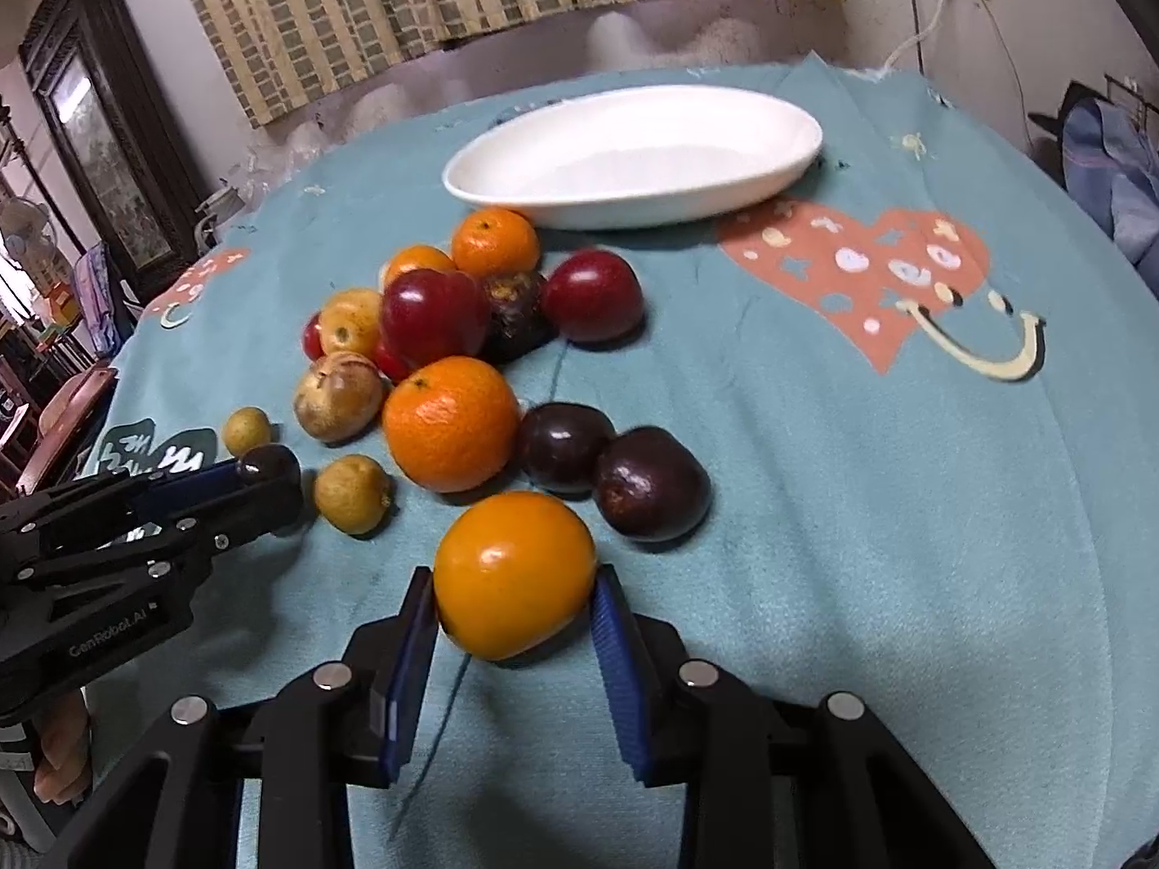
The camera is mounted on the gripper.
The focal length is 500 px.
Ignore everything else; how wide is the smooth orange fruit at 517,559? 0.038 m.
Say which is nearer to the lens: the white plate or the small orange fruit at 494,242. The small orange fruit.
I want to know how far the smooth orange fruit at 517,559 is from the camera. 0.104 m.
